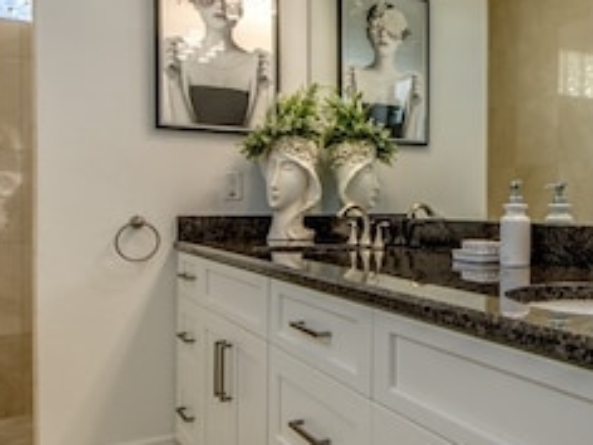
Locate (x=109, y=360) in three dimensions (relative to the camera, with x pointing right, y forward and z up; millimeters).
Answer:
(-608, 2638, -487)

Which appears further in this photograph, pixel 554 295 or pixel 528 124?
pixel 528 124

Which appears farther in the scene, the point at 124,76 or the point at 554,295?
the point at 124,76

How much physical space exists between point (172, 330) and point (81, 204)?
1.78ft

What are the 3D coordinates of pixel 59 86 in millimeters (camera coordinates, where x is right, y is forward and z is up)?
(-741, 2561, 456)

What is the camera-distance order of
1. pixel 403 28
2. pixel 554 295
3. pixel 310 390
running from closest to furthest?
pixel 554 295
pixel 310 390
pixel 403 28

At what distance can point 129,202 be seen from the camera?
2.64 metres

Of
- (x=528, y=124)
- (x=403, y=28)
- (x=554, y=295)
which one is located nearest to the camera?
(x=554, y=295)

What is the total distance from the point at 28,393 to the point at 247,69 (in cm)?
188

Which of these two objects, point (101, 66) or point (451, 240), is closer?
point (451, 240)

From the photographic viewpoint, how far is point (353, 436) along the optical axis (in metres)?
1.17

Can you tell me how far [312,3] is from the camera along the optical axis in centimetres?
280

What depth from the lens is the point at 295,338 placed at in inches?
56.9

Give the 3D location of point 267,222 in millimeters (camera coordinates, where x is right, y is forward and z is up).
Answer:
(-81, 2756, 0)

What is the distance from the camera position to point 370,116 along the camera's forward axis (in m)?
2.47

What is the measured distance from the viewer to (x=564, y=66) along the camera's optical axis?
1.50m

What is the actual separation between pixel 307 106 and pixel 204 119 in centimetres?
47

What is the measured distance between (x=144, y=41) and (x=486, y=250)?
1687mm

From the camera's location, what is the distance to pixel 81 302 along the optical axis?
2608mm

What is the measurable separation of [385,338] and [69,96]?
1842 millimetres

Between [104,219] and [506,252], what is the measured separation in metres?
1.63

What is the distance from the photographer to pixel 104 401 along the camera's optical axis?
2636 millimetres

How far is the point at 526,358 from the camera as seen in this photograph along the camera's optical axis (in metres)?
0.73
